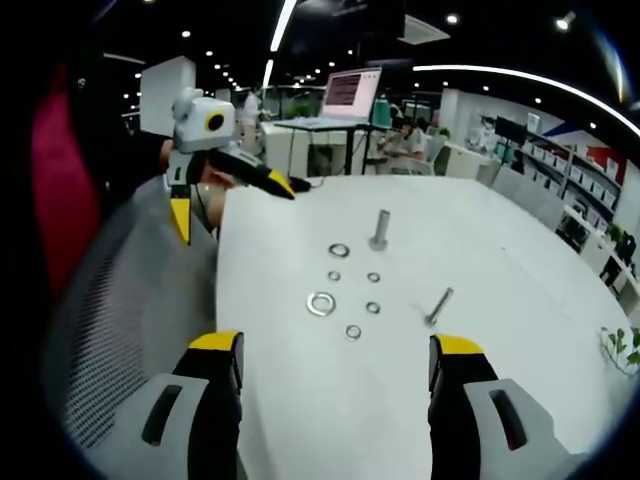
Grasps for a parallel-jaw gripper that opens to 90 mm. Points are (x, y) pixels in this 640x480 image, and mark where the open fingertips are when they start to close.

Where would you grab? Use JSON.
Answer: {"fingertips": [[365, 229], [397, 228]]}

